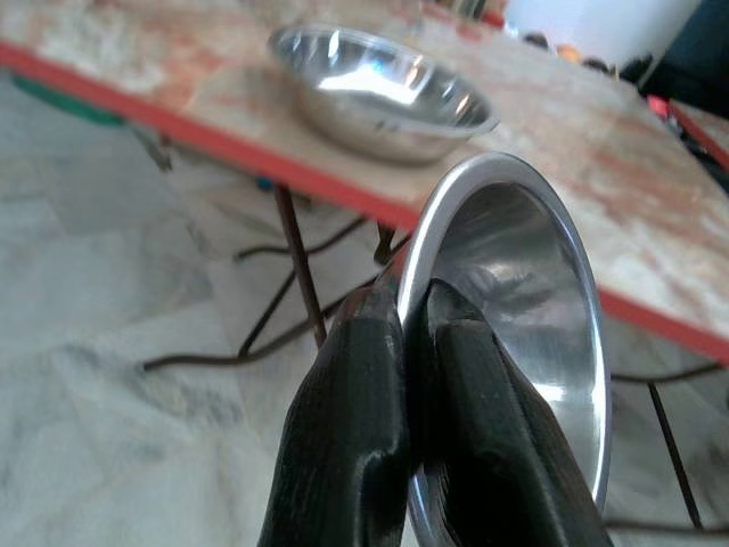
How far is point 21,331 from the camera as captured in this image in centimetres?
92.1

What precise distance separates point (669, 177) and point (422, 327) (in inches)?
22.10

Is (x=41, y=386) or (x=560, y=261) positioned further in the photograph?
(x=41, y=386)

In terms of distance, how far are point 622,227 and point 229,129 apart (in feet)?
1.019

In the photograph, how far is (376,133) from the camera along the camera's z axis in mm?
275

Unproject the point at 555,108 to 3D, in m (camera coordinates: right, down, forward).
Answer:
(0.238, -0.212, 0.588)

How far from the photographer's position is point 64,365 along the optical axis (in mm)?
897

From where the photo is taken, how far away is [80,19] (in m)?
0.346

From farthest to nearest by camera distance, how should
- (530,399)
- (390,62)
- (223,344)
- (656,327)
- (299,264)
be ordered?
(223,344), (299,264), (390,62), (656,327), (530,399)

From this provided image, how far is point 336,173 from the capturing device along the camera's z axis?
11.23 inches

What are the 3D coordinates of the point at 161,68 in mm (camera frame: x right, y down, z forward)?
(-149, -146, 326)

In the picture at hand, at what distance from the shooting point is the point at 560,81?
2.381 feet

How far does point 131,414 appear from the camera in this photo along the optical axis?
86.8cm

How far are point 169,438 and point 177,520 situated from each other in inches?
5.76

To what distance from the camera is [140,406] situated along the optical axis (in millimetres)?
883

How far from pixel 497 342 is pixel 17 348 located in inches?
43.12

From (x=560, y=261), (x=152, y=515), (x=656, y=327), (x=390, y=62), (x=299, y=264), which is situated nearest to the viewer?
(x=560, y=261)

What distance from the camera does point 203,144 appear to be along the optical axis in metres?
0.286

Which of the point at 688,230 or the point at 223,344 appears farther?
the point at 223,344

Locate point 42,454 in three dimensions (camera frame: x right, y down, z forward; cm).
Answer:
(-56.3, 31.0, 78.8)

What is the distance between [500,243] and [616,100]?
73.7cm

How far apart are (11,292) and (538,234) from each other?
1.158m

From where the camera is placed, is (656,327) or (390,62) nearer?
(656,327)
